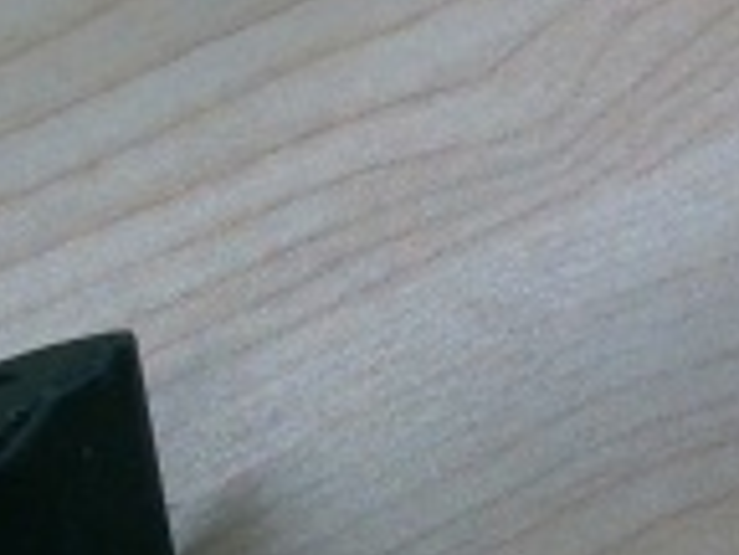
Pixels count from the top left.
- distance from camera to the spot at pixel (474, 321) (centimetres): 10.7
- d(the spot at pixel (669, 475), the spot at pixel (710, 511)) (centimetres): 0.5
- sensor-to-spot at pixel (705, 501) distance (centimetres): 9.4
- range to the spot at pixel (418, 115) (centimetres): 11.9
- camera depth of the spot at pixel (407, 413) (centimetres): 10.4
- depth of the spot at pixel (669, 459) (centimetres): 9.7
